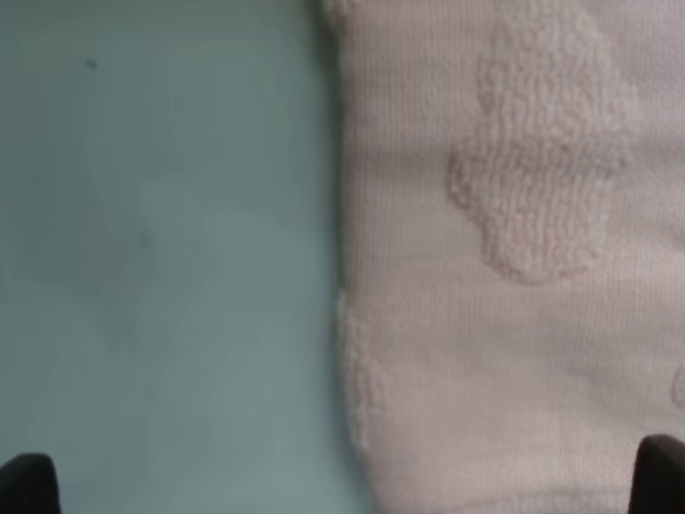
1. If you measured from the camera, would the surface at <351, 128> or the surface at <44, 414> be closer?
a. the surface at <44, 414> b. the surface at <351, 128>
b
2. Estimate the camera's range to the surface at <112, 363>.
a. 8.4 cm b. 14.9 cm c. 4.7 cm d. 2.7 cm
b
3. Hey, which is nearer the camera, the surface at <458, 88> or the surface at <130, 395>?
a. the surface at <130, 395> b. the surface at <458, 88>
b
4. Please tell me the depth of the surface at <210, 145> as seen from the camera.
a. 13.3 cm b. 28.5 cm
a
